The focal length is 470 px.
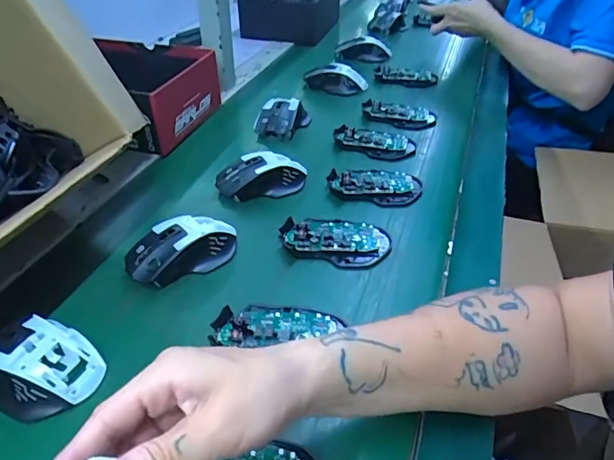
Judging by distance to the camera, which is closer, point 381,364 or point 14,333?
point 381,364

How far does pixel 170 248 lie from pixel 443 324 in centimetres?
26.7

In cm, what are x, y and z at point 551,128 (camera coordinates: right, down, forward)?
(48.6, -20.1, 93.2)

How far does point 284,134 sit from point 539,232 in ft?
1.45

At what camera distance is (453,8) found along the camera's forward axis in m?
0.88

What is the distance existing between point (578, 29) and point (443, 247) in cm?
49.0

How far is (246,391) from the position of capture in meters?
0.24

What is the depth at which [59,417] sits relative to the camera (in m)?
0.35

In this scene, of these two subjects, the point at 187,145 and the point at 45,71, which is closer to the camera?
the point at 45,71

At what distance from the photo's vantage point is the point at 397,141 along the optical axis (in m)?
0.68

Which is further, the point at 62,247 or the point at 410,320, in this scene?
the point at 62,247

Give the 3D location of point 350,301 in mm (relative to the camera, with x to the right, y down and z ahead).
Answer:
(41, 67, 443)

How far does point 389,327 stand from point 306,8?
925 mm

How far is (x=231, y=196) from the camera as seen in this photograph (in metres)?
0.56

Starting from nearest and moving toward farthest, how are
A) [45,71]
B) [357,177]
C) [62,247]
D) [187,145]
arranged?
[45,71] < [62,247] < [357,177] < [187,145]

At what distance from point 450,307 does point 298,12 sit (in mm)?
918

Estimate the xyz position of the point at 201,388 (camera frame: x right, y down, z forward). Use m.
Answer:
(-0.055, 0.082, 0.243)

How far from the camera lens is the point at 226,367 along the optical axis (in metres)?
0.25

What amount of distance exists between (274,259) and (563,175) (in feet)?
1.98

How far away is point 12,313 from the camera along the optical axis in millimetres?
465

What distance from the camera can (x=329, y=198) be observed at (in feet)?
1.90

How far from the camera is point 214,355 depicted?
255mm

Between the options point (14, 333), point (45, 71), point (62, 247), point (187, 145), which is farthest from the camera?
point (187, 145)
